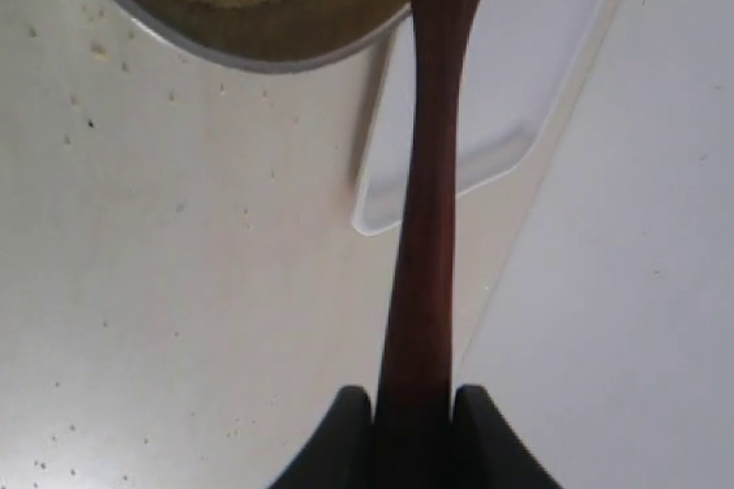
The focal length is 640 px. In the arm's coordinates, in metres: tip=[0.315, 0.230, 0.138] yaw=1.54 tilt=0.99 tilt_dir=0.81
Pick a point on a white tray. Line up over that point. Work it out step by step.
White tray: pixel (523, 69)
Going straight down, the gripper lands at: (1, 73)
Error right in the picture ≈ 0.269 m
Error up in the picture ≈ -0.143 m
Picture right, in the arm's axes = (cos(yaw), sin(yaw)) = (cos(1.54), sin(1.54)) = (0.031, 1.000)
Picture up, in the arm's axes = (-sin(yaw), cos(yaw)) = (-1.000, 0.031)
Move = error right × picture right + error up × picture up = 0.269 × (0.031, 1.000) + (-0.143) × (-1.000, 0.031) = (0.151, 0.265) m
New position = tip + move = (0.315, 0.230) + (0.151, 0.265) = (0.466, 0.495) m
Length of the move = √(0.151² + 0.265²) = 0.305 m
Already lined up (within 0.02 m)? 0.305 ≥ 0.02, so no
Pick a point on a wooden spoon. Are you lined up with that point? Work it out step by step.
Wooden spoon: pixel (424, 211)
Going straight down, the gripper lands at: (1, 73)
Error right in the picture ≈ 0.022 m
Error up in the picture ≈ 0.030 m (measured parallel to the ground, though from here the point appears below the landing spot)
Picture right, in the arm's axes = (cos(yaw), sin(yaw)) = (cos(1.54), sin(1.54)) = (0.031, 1.000)
Picture up, in the arm's axes = (-sin(yaw), cos(yaw)) = (-1.000, 0.031)
Move = error right × picture right + error up × picture up = 0.022 × (0.031, 1.000) + 0.030 × (-1.000, 0.031) = (-0.029, 0.023) m
New position = tip + move = (0.315, 0.230) + (-0.029, 0.023) = (0.286, 0.253) m
Length of the move = √((-0.029)² + 0.023²) = 0.037 m
Lined up (within 0.02 m)? 0.037 ≥ 0.02, so no
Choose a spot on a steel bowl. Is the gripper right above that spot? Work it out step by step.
Steel bowl: pixel (273, 42)
Going straight down, the gripper lands at: (1, 73)
Error right in the picture ≈ 0.048 m
Error up in the picture ≈ 0.014 m
Picture right, in the arm's axes = (cos(yaw), sin(yaw)) = (cos(1.54), sin(1.54)) = (0.031, 1.000)
Picture up, in the arm's axes = (-sin(yaw), cos(yaw)) = (-1.000, 0.031)
Move = error right × picture right + error up × picture up = 0.048 × (0.031, 1.000) + 0.014 × (-1.000, 0.031) = (-0.013, 0.048) m
New position = tip + move = (0.315, 0.230) + (-0.013, 0.048) = (0.302, 0.278) m
Length of the move = √((-0.013)² + 0.048²) = 0.050 m
Lined up (within 0.02 m)? 0.050 ≥ 0.02, so no
